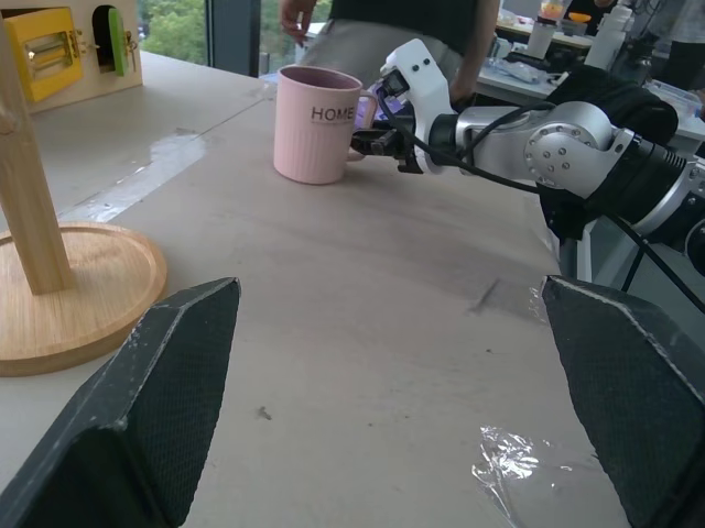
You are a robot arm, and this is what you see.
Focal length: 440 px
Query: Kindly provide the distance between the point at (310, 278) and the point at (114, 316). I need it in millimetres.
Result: 127 millimeters.
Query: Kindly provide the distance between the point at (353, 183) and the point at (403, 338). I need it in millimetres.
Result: 223 millimeters.
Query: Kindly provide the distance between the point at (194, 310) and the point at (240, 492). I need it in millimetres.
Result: 144 millimeters.
